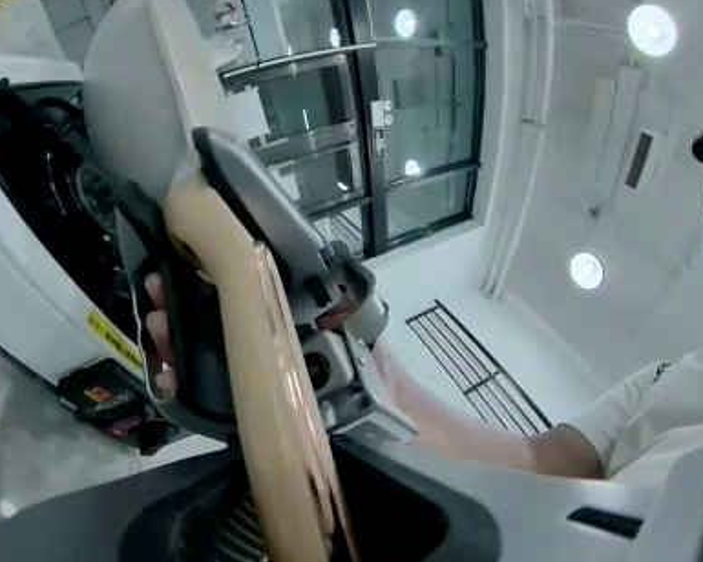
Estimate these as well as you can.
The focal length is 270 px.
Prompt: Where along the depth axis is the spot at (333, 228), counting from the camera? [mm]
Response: 3376 millimeters

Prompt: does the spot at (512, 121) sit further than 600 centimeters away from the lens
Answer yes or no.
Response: No

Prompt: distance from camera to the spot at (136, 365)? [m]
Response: 0.145 meters

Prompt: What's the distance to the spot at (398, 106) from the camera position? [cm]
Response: 294.9 centimeters

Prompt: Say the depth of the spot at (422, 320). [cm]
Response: 432.4 centimeters

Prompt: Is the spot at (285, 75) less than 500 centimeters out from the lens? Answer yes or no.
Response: Yes

